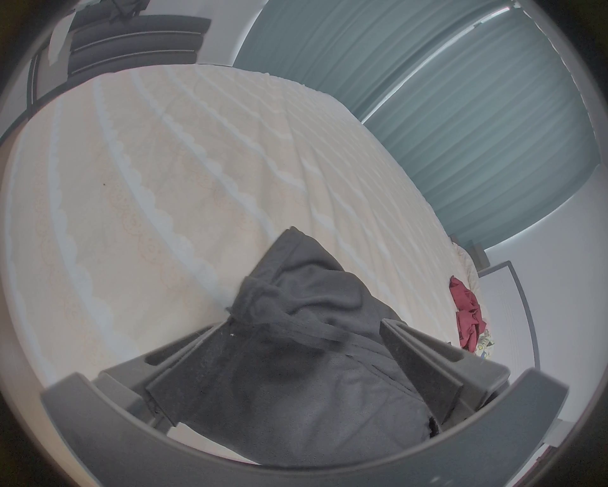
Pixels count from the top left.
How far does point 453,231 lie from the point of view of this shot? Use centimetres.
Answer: 132.6cm
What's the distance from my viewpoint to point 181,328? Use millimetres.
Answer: 88mm
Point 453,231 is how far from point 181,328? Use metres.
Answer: 2.055m
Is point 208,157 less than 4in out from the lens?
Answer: no
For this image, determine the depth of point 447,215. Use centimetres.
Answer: 126.3cm
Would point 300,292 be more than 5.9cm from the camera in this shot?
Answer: yes
